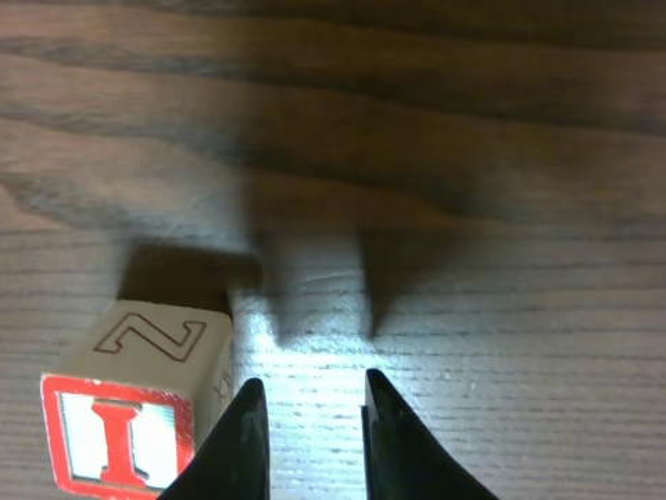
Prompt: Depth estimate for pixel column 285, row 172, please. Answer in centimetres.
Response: 9

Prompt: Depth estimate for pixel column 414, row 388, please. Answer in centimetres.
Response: 11

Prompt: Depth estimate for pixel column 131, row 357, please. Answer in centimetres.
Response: 9

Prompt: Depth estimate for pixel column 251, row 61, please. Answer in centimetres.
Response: 9

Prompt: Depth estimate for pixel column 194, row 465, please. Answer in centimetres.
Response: 6

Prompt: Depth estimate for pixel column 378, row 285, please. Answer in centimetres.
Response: 10

